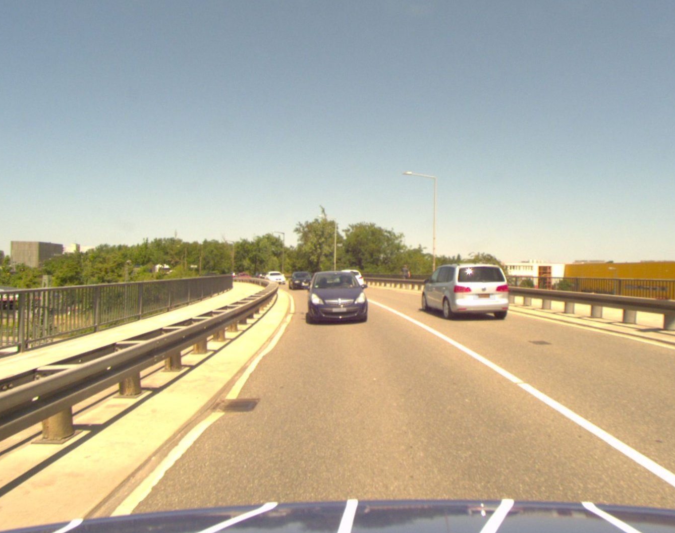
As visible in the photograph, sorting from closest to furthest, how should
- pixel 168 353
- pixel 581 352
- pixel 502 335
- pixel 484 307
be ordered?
pixel 168 353 < pixel 581 352 < pixel 502 335 < pixel 484 307

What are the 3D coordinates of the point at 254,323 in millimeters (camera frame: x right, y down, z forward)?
(-2324, 1608, 13063)

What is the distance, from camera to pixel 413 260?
210 feet

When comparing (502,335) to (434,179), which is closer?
(502,335)

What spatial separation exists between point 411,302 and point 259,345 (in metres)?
12.3

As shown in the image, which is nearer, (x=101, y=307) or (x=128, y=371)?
(x=128, y=371)

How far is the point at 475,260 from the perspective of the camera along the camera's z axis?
2744 inches

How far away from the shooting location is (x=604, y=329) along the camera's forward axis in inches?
431

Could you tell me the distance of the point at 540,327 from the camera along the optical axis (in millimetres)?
12163

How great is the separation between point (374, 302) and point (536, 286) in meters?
7.35

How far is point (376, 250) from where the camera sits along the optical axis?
62.6 metres

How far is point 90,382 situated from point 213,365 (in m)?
3.82

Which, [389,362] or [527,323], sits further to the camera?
[527,323]

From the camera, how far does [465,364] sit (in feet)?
25.4

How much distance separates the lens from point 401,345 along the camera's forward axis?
9794mm

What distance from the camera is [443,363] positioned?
790 centimetres

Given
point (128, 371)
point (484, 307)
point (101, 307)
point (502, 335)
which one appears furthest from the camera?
point (484, 307)

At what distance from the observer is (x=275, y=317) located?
49.2 ft

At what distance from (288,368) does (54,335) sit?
4268 mm

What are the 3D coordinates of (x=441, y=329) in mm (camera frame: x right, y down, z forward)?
(2826, 1687, 12212)

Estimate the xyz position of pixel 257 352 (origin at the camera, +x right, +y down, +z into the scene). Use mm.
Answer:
(-1550, 1677, 9044)

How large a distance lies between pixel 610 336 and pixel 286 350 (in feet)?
23.5

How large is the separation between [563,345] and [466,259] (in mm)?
63085
